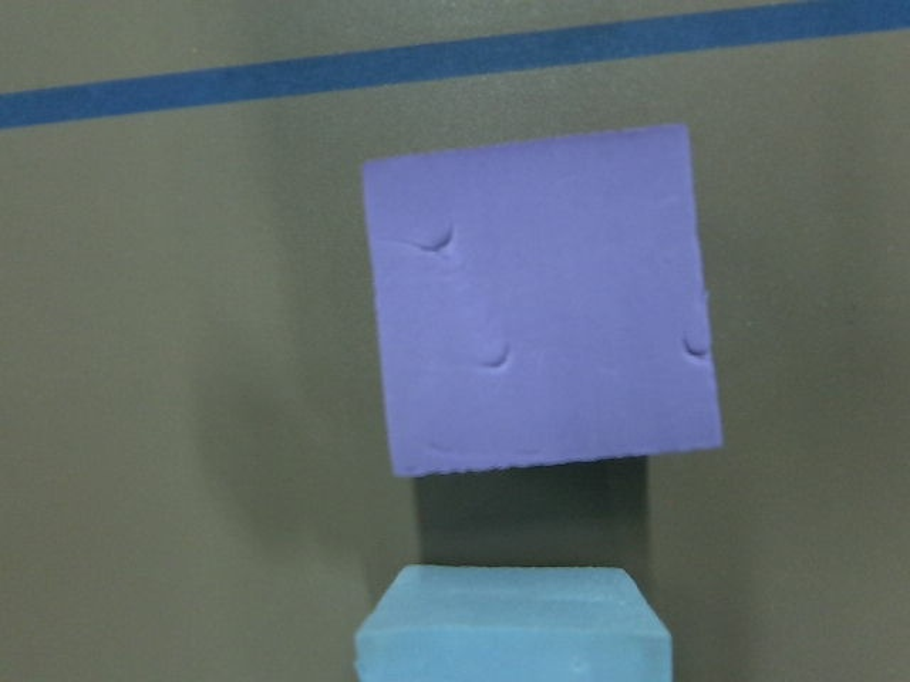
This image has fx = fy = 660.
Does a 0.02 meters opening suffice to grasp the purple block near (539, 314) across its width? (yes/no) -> no
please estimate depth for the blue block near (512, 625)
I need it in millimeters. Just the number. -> 130
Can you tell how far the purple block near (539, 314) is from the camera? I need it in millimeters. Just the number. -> 120
